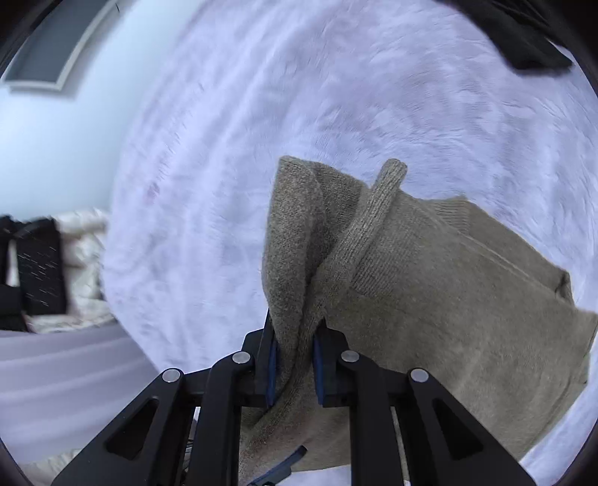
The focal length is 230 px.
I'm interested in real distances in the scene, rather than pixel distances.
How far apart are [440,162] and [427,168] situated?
1.2 cm

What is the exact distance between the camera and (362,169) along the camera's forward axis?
6.63 inches

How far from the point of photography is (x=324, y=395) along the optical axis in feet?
0.20

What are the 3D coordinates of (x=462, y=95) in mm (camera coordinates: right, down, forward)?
(144, -137, 121)

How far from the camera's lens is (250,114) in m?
0.21

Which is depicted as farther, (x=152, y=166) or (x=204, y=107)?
(x=152, y=166)

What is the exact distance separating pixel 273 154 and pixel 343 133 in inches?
2.70

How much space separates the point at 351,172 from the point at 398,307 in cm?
11.2

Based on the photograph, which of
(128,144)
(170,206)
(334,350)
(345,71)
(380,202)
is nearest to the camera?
(334,350)

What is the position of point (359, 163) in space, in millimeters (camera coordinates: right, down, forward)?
(52, -73, 169)

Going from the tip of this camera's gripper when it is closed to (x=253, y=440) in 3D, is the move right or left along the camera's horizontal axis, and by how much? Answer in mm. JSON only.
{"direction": "left", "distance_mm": 21}

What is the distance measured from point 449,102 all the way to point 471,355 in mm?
198

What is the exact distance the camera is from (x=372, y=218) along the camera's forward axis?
100mm

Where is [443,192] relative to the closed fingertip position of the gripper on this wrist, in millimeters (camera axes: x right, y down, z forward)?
(110, -83, 12)

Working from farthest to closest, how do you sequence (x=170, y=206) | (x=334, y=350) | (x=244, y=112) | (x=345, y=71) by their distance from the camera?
(x=170, y=206)
(x=244, y=112)
(x=345, y=71)
(x=334, y=350)

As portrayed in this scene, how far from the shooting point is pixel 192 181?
10.45 inches

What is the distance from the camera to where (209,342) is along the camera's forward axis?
265 millimetres

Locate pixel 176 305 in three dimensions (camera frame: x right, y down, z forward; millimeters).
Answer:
(-170, 72, 297)

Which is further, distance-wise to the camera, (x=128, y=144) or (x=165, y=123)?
(x=128, y=144)

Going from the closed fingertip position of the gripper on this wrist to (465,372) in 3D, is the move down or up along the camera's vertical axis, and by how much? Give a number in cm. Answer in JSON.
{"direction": "down", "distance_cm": 4.7}

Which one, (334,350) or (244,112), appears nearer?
(334,350)

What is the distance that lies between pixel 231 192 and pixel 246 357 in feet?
0.64

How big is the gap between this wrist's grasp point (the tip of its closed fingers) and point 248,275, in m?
0.11

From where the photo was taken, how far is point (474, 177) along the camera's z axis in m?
0.13

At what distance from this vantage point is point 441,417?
0.05 metres

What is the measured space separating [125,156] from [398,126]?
54.7cm

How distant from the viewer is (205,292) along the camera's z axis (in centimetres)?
26.3
